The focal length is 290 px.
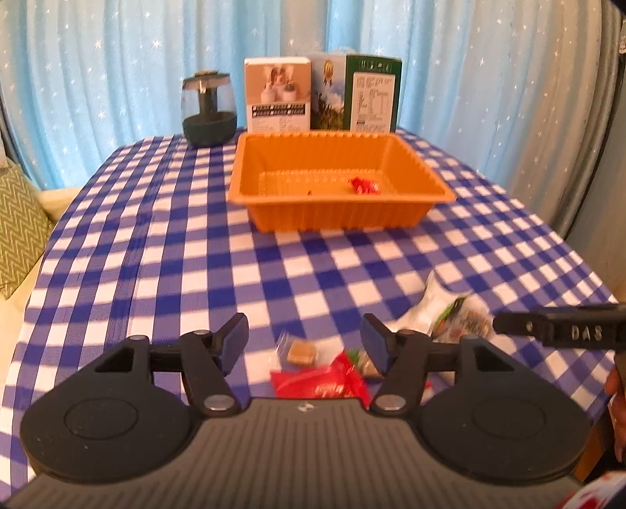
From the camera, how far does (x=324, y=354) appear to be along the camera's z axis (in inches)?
9.18

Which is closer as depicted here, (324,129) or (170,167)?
(170,167)

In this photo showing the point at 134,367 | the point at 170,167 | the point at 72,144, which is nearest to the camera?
the point at 134,367

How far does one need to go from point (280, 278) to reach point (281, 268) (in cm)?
1.5

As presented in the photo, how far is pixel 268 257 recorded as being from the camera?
1.063 feet

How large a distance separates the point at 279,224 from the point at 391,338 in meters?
0.261

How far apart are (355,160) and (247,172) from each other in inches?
7.73

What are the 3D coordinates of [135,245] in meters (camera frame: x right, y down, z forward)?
(-0.217, -0.002, 0.329)

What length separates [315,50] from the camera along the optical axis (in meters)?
0.645

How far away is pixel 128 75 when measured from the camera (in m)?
0.700

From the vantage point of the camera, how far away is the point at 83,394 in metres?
0.050

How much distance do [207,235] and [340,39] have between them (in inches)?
29.59

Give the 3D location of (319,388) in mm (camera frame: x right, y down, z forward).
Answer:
(10, 95, 180)

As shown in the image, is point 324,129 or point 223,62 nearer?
point 324,129

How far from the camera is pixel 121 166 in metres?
0.524

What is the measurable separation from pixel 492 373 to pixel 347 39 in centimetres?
92.7

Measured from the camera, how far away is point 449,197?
0.324 metres

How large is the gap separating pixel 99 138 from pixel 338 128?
34.45 inches

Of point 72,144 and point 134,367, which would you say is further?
point 72,144

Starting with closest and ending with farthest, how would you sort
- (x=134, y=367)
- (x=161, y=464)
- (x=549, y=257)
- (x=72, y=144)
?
(x=161, y=464)
(x=134, y=367)
(x=549, y=257)
(x=72, y=144)

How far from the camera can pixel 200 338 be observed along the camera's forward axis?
0.301 feet

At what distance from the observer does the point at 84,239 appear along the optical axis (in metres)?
0.333

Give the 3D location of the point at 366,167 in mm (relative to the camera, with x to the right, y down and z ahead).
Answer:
(108, -139, 488)
